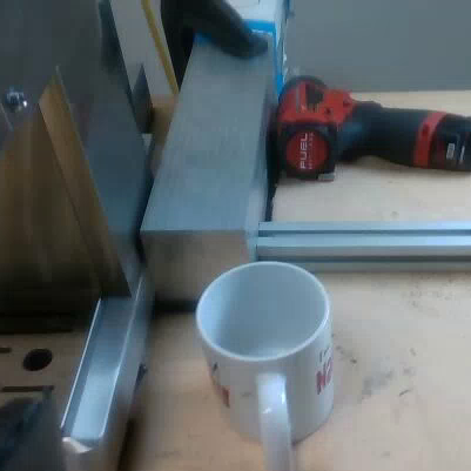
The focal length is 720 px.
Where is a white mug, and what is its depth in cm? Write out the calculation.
Pixel: (266, 314)
Edge pixels: (211, 372), (332, 368)
Apparent span = sqrt((332 - 211)^2 + (372 - 368)^2) = 121 px
Real span: about 7.6 cm
Distance = focal length * real span / apparent span = 720 * 7.6 / 121 = 45.2 cm
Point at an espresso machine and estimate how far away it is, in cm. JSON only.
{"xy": [27, 176], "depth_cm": 44.0}
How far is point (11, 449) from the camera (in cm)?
8.6
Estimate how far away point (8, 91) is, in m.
0.34
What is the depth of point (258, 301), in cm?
47.8
